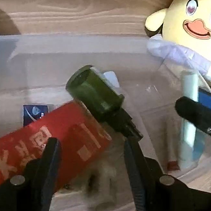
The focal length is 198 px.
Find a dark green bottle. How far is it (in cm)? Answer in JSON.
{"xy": [95, 92], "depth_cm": 19.5}
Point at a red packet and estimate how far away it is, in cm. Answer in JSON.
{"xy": [16, 152], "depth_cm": 12.7}
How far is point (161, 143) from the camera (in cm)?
23.0
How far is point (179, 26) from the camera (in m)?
0.272
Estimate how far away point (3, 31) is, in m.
0.253
